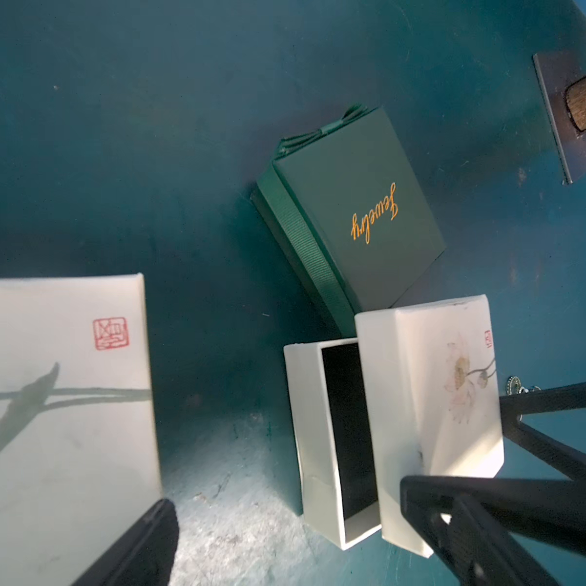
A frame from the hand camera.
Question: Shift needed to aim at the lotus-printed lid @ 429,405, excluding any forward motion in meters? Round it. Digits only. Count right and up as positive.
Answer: [+0.04, +0.00]

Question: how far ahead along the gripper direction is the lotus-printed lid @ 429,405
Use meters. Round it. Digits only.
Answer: 0.04

